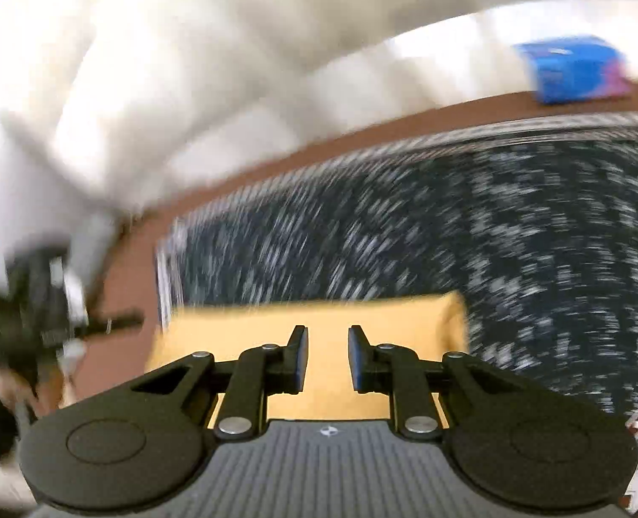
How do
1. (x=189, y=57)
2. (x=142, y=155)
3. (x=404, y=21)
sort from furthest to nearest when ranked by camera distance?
(x=142, y=155), (x=189, y=57), (x=404, y=21)

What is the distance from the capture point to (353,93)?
1.298 feet

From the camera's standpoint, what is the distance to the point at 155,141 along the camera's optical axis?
580 mm

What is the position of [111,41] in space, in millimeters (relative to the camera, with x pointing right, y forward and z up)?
(-371, 369, 385)

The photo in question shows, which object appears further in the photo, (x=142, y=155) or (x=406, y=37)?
(x=142, y=155)

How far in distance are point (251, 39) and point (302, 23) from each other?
0.084 m

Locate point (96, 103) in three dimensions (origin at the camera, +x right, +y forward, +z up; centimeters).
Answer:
(-48.4, 49.8, 33.6)

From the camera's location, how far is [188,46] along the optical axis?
37.5cm

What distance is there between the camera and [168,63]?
1.340ft

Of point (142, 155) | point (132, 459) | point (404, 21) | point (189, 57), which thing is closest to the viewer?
point (132, 459)

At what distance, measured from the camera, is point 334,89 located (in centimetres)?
40.0

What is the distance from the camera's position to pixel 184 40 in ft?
1.194

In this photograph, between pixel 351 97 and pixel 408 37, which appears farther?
pixel 351 97

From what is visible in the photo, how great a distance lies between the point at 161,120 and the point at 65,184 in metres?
0.577

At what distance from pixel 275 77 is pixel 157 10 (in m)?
0.226

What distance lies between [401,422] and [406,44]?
0.394m

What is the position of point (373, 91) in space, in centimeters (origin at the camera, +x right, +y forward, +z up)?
(7.3, 38.2, 22.6)

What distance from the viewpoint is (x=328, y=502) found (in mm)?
37

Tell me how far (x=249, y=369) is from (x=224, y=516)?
1.93 inches

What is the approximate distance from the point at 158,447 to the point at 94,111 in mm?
761

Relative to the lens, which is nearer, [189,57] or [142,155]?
[189,57]

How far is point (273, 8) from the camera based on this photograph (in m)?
0.304

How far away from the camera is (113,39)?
366 millimetres
